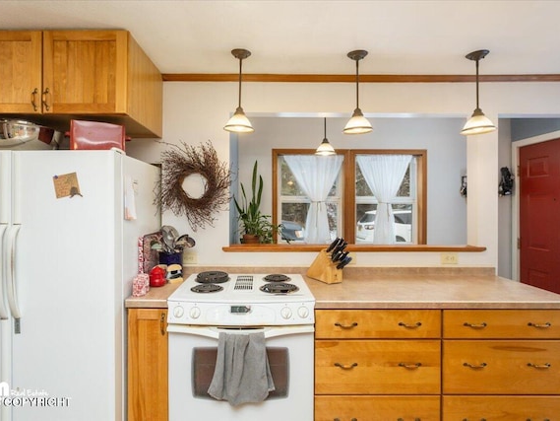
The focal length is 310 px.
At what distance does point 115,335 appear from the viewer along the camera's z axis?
1575 millimetres

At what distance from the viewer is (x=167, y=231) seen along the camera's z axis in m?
2.16

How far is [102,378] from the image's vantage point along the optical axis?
155 cm

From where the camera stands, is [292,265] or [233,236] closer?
[292,265]

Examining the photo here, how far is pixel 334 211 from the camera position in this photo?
3.95 m

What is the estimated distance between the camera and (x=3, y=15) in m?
1.61

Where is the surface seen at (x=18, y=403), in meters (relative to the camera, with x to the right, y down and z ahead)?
(-1.31, 0.96, 1.54)

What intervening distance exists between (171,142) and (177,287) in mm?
1066

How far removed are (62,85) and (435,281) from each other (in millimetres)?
2619

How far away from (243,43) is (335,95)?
2.62 ft

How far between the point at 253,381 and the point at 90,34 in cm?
207

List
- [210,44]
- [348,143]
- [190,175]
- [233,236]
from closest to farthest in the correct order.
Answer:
[210,44] < [190,175] < [233,236] < [348,143]

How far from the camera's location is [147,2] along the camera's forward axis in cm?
150

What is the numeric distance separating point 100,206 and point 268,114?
1.36m

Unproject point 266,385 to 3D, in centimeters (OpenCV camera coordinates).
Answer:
(-7, 90, 159)

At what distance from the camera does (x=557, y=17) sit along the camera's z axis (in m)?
1.61

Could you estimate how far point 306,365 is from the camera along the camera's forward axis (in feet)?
5.45

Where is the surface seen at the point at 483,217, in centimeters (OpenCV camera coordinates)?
(153, 5, 234)

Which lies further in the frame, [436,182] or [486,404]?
[436,182]

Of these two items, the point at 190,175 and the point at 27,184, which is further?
the point at 190,175

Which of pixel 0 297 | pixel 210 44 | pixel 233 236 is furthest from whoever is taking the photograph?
pixel 233 236

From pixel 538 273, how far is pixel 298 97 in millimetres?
2756

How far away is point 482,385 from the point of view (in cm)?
166
